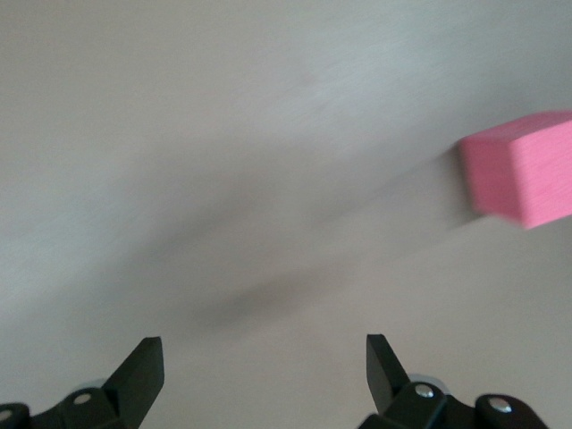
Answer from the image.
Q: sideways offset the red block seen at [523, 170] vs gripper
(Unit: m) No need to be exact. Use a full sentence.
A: The side offset from the fingertips to the red block seen at [523, 170] works out to 0.16 m to the right.
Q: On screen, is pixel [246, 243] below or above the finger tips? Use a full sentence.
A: Pixel [246, 243] appears above the finger tips in the 2D image.
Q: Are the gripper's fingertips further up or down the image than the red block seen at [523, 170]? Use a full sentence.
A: In the image, the gripper's fingertips appear further down.
